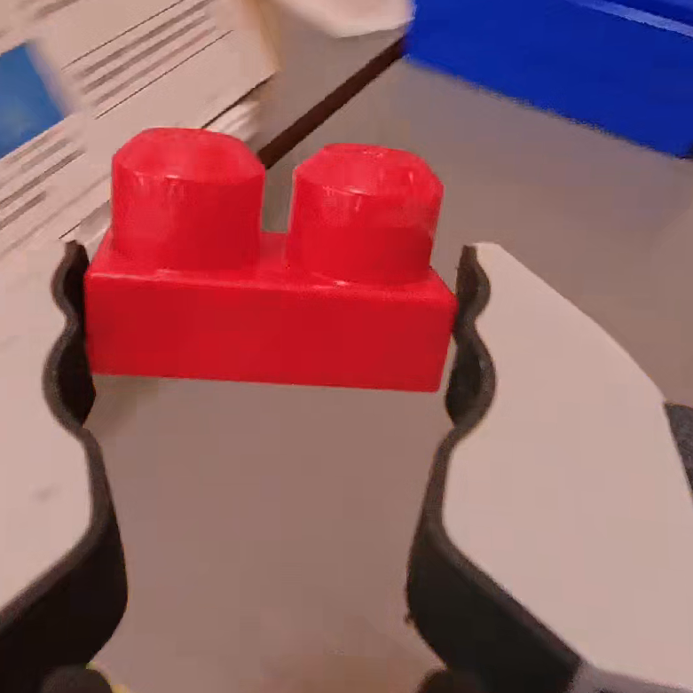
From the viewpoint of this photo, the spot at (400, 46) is 72.4 centimeters away.
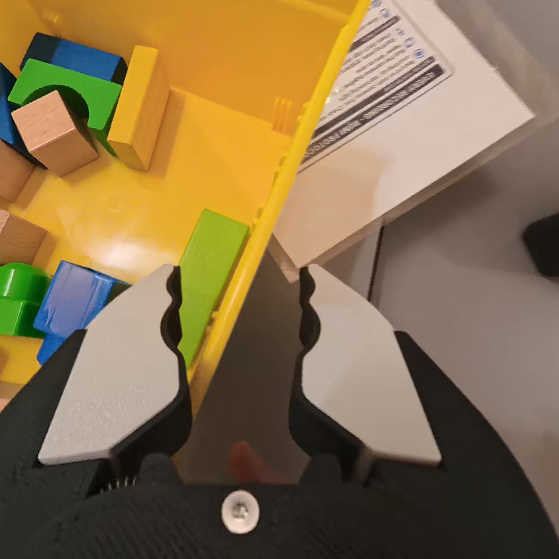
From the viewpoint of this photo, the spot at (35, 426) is 5.9 centimeters away.
